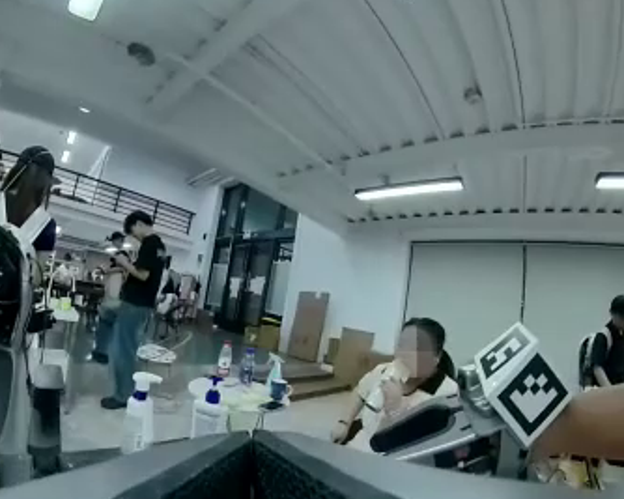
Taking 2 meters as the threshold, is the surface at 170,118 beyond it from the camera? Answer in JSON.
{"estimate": true}

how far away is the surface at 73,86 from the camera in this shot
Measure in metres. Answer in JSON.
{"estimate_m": 1.77}

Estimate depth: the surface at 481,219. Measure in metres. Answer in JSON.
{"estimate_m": 3.96}

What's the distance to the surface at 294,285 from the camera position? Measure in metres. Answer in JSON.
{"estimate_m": 5.38}

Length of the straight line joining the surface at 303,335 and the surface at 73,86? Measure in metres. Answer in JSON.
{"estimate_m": 4.75}

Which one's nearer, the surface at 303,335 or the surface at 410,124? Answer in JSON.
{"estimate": "surface at 410,124"}

